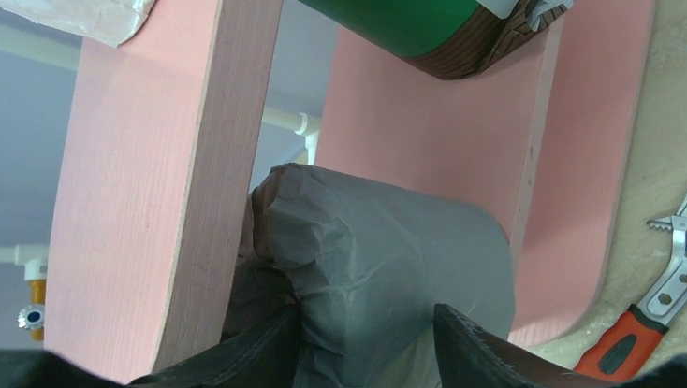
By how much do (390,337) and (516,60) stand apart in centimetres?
16.6

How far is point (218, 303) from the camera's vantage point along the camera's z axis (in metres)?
0.102

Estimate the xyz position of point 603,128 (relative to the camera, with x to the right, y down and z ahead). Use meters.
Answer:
(0.219, -0.055, 0.328)

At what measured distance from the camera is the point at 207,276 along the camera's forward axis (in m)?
0.099

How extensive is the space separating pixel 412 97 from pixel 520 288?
0.209 meters

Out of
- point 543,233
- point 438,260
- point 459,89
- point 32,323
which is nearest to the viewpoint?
point 438,260

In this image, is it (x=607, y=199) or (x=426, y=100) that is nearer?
(x=426, y=100)

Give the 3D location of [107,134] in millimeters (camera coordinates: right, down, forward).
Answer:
(-89, -22, 159)

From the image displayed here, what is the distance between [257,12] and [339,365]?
0.332 feet

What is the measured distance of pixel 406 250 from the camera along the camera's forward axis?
0.142 m

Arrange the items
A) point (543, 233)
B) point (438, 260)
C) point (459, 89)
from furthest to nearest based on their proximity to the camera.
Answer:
point (543, 233) > point (459, 89) > point (438, 260)

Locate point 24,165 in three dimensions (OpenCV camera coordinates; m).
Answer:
(-0.462, -0.042, 0.617)

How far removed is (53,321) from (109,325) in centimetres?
9.0

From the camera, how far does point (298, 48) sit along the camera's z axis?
0.500 m

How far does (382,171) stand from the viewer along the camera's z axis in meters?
0.280

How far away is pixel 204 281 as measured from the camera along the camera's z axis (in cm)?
9.9

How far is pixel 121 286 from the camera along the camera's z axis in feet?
0.399

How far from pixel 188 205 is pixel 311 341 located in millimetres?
62

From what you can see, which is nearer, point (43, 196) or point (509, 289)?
point (509, 289)

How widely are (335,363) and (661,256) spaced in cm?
31.3

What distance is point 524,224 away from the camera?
211mm

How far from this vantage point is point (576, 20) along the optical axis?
0.356 m

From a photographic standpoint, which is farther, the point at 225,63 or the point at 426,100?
the point at 426,100
